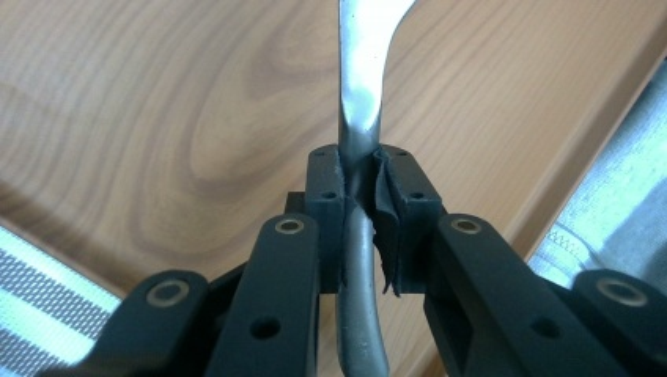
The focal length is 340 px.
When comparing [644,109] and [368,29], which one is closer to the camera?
[368,29]

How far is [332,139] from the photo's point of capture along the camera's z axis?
0.485ft

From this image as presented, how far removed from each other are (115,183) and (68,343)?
0.063 metres

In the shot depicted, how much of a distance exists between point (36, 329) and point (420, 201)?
0.146 m

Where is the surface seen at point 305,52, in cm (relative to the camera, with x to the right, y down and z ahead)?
(-1.2, -5.7, 14.3)

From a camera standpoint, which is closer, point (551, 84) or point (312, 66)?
point (312, 66)

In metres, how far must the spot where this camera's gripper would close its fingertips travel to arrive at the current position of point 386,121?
0.055

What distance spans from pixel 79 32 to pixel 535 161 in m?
0.209

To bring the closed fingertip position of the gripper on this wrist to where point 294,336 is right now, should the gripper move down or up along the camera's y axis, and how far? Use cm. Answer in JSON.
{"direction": "down", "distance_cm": 1.9}

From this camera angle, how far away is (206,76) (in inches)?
5.23

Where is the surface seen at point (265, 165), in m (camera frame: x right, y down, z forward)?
(-0.028, -0.010, 0.141)

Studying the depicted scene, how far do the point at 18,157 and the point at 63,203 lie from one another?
0.81 inches

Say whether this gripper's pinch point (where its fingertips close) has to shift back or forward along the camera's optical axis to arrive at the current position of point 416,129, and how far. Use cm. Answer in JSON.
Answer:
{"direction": "forward", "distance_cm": 4.7}

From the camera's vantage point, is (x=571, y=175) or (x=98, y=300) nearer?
(x=98, y=300)

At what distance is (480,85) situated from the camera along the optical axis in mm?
167

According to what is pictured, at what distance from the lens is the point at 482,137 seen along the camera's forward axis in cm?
16.8

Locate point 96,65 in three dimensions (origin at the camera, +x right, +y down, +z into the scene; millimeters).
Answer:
(-86, -45, 122)

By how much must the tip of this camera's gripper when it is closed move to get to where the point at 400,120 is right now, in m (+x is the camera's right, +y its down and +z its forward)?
(0.021, -0.033, 0.045)

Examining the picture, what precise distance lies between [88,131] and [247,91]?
0.059 meters

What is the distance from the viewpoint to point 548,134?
179mm

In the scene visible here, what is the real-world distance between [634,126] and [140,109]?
0.255 metres

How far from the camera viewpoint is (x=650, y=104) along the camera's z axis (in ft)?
0.646

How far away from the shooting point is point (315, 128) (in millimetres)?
146

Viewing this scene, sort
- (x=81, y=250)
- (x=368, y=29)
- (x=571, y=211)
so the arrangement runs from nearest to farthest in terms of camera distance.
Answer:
(x=368, y=29)
(x=81, y=250)
(x=571, y=211)

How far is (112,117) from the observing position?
0.409 feet

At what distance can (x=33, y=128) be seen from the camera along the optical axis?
118 millimetres

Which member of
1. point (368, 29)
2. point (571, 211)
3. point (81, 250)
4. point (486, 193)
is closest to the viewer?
point (368, 29)
